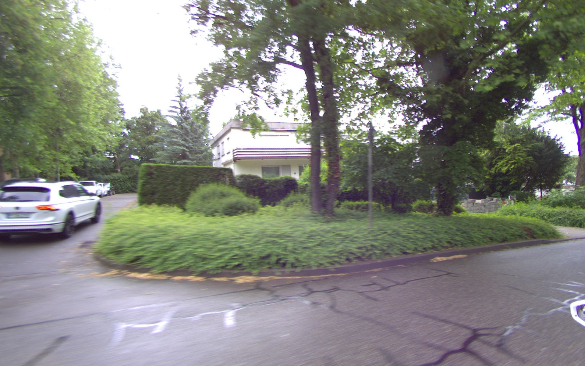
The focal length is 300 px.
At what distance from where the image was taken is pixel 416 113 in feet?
33.9

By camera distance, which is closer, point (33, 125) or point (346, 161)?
point (346, 161)

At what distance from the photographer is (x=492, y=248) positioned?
8719 millimetres

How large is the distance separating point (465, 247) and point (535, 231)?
484cm

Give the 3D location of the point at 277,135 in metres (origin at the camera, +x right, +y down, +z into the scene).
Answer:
(-1.72, -4.60, 29.17)

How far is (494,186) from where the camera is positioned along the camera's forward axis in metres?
24.7

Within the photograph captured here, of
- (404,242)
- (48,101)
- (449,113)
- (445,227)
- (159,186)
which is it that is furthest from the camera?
(48,101)

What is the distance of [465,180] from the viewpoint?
12223 mm

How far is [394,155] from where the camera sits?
40.3ft

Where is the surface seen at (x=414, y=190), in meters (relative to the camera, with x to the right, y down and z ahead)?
(4.25, 0.17, 10.65)

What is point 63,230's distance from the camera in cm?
896

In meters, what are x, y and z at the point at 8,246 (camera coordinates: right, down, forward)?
(-7.41, 1.53, 7.76)

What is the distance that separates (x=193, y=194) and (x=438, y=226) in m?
8.56

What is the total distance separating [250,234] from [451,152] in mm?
7922

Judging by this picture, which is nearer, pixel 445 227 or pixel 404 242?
pixel 404 242

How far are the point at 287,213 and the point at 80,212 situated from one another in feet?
23.7

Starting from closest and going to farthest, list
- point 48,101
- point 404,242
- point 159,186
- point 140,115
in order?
point 404,242 < point 159,186 < point 48,101 < point 140,115

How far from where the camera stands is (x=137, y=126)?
45.8 m

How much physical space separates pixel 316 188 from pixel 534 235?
8.19 metres

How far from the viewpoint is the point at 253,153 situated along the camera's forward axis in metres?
28.0

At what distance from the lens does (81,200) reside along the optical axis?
1046cm

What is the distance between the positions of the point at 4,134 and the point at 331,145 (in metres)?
21.6

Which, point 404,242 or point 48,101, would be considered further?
point 48,101
